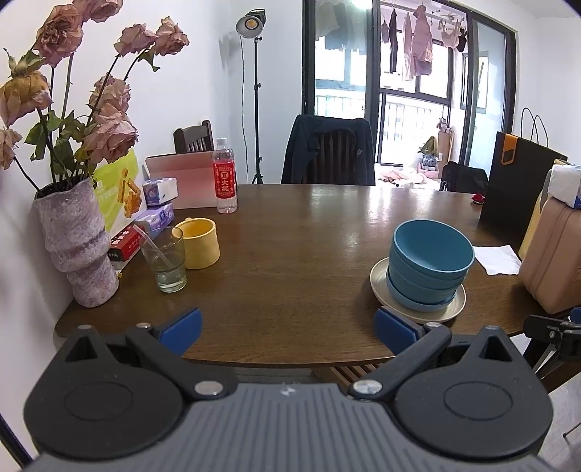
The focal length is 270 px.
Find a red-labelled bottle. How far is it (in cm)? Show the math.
Location: (224, 169)
Edges: (213, 176), (235, 174)
Size in the image = √((235 − 213)² + (176 − 174)²) = 22 px
Real size ≈ 6.4 cm
Depth = focal length × real size / size in the image = 270 × 6.4 / 22 = 78.5 cm
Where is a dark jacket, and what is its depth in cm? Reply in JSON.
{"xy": [303, 146], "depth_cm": 156.0}
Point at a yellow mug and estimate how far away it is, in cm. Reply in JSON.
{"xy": [200, 238], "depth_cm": 53.5}
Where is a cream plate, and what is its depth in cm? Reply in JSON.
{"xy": [380, 289], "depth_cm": 49.6}
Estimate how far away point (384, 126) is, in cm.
375.9
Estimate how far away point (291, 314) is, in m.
0.458
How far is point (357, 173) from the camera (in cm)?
163.8
